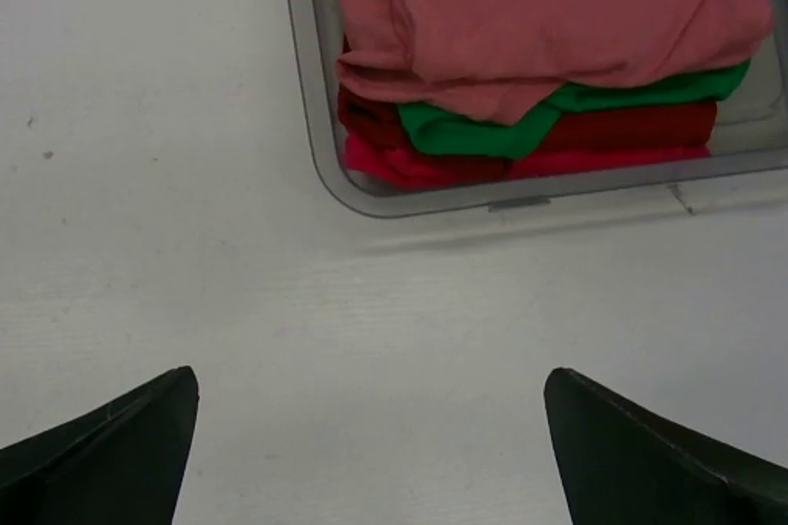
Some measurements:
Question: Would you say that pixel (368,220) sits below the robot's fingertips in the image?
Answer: no

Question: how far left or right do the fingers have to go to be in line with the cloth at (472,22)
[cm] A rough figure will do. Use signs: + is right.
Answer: 5

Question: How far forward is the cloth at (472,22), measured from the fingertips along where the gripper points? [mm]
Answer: 248

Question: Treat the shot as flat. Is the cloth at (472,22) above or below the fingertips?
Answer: above

